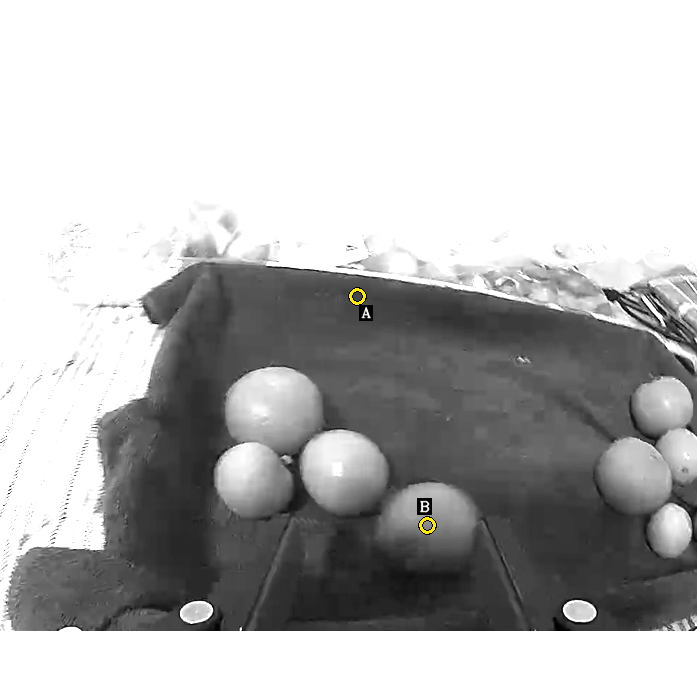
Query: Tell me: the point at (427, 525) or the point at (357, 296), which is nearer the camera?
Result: point at (427, 525)
